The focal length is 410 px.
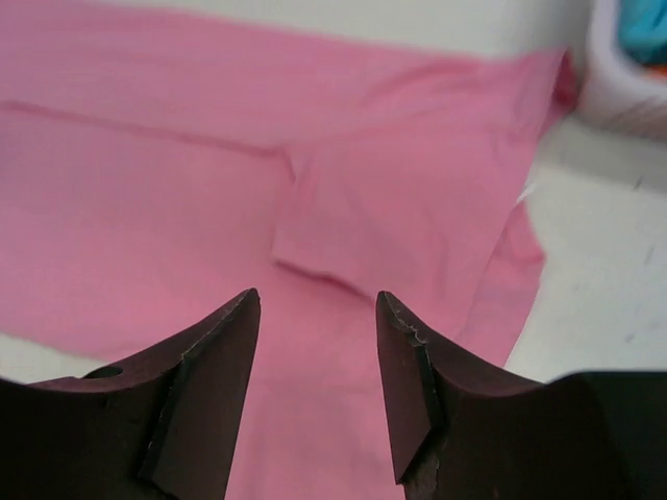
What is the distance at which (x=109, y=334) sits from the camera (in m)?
0.333

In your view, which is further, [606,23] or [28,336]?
[28,336]

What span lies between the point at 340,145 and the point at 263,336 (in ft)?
0.564

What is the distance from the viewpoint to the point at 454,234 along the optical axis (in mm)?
326

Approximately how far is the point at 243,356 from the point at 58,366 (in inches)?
11.59

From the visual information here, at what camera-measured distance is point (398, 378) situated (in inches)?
3.99

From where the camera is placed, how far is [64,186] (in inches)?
14.28

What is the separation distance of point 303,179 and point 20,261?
25.8 cm

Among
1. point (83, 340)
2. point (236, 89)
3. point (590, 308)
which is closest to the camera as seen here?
point (590, 308)

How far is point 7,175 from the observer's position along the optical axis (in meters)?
0.370

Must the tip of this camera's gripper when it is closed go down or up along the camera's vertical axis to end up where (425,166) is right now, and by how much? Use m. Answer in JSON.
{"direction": "up", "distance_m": 0.091}

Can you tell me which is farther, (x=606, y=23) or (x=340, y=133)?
(x=340, y=133)

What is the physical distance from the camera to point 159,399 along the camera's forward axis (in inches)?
2.58

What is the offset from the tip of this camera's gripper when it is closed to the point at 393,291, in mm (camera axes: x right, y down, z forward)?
(53, 11, 173)

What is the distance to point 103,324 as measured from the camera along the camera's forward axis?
1.099 feet

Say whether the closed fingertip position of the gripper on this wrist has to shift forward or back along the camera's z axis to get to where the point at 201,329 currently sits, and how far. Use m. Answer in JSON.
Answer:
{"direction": "back", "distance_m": 0.047}

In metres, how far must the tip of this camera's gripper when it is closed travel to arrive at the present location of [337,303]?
0.175

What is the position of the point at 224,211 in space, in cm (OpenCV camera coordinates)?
(-9.3, -3.7, 34.5)

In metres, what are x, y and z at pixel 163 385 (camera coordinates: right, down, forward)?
(-0.029, 0.022, 0.068)

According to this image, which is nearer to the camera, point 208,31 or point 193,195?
point 193,195

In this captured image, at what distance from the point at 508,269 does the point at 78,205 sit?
0.369 meters

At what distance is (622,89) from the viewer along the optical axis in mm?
266

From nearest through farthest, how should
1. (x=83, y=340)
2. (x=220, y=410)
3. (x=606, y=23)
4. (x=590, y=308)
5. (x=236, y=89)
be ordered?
(x=220, y=410), (x=606, y=23), (x=590, y=308), (x=83, y=340), (x=236, y=89)

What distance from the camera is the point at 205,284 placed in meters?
0.334

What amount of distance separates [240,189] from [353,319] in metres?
0.146

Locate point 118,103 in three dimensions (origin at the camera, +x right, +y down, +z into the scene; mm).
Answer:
(-200, -141, 374)

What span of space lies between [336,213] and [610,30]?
213 mm
